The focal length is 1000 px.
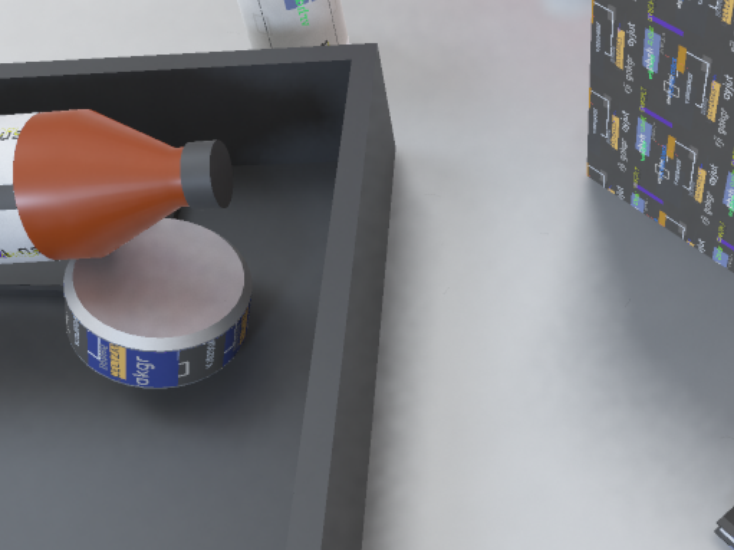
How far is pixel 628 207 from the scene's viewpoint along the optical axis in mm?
519

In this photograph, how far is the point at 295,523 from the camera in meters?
0.355

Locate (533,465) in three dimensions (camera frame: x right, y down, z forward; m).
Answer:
(0.073, 0.083, 0.436)

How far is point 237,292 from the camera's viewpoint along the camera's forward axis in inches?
18.59

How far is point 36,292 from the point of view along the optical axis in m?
0.532

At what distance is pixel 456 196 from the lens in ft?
1.776

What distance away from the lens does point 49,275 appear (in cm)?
53.4

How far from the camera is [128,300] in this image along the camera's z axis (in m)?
0.458

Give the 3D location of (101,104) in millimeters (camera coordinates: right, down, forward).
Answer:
(-142, -92, 547)

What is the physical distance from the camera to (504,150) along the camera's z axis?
0.558 metres

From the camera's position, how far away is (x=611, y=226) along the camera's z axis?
512 mm

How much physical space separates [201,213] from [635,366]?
0.815ft

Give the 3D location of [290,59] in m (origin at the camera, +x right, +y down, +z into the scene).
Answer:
(-0.039, -0.110, 0.515)
